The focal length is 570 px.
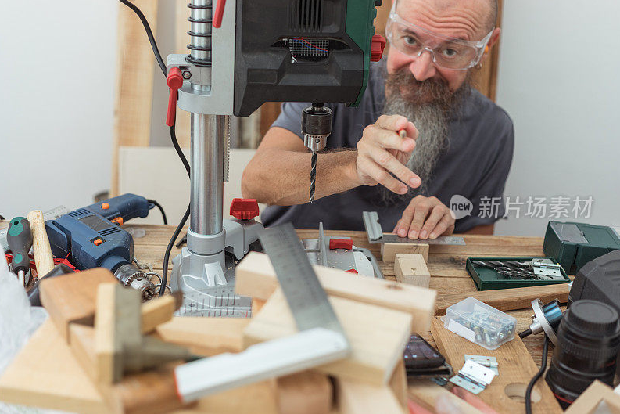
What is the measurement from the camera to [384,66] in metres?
1.89

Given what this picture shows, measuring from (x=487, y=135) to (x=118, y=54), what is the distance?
1492mm

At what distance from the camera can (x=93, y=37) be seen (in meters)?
2.40

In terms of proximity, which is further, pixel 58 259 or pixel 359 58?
pixel 58 259

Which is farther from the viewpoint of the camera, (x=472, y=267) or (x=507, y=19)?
(x=507, y=19)

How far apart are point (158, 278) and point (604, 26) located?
2338 millimetres

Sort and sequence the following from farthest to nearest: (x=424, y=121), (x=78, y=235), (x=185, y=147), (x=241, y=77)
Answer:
(x=185, y=147)
(x=424, y=121)
(x=78, y=235)
(x=241, y=77)

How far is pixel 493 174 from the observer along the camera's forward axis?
2.02m

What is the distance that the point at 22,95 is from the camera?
7.99 feet

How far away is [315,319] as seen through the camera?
605mm

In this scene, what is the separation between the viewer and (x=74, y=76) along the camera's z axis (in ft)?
8.01

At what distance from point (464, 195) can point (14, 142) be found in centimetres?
193

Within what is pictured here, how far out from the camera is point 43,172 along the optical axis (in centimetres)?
256

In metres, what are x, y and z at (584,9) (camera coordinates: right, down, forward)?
(1.23, -0.88, 2.53)

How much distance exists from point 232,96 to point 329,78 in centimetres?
16

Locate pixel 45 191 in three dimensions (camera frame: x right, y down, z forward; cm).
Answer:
(-121, -7, 258)

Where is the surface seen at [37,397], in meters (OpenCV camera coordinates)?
(-0.27, 0.19, 0.56)

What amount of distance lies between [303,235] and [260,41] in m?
0.62

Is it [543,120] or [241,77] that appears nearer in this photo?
[241,77]

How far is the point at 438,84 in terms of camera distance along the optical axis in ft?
5.97

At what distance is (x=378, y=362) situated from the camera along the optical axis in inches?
22.1

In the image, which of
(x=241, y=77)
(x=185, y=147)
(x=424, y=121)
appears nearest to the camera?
(x=241, y=77)

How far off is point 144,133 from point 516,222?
190cm
